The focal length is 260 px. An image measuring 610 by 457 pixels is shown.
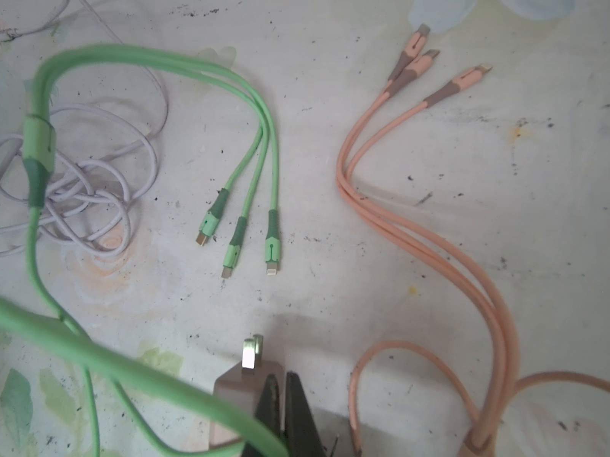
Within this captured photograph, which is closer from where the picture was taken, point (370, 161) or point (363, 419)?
point (363, 419)

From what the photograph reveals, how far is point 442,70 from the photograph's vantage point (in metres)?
0.172

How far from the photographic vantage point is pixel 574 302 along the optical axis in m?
0.137

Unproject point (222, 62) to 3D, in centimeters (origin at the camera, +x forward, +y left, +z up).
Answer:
(20.1, 6.6, 12.2)

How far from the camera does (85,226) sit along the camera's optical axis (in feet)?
0.625

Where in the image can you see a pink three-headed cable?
(419, 71)

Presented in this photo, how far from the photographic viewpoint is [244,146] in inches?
7.22

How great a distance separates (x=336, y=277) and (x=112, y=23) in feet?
0.973

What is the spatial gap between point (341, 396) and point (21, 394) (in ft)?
0.783

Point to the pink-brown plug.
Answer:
(236,391)

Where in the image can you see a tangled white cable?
(81, 190)

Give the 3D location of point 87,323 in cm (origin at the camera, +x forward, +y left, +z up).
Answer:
(17.4, 16.2, -6.6)

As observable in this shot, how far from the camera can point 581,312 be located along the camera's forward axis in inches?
5.33

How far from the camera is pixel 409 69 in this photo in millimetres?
173

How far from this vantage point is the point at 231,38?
0.205 meters

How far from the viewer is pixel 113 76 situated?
8.60 inches

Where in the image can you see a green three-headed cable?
[240,237]

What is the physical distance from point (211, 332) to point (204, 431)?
0.054 meters

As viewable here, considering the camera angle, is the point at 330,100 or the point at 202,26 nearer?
the point at 330,100

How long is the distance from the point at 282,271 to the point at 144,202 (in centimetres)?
12.0

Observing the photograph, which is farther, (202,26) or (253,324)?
(202,26)
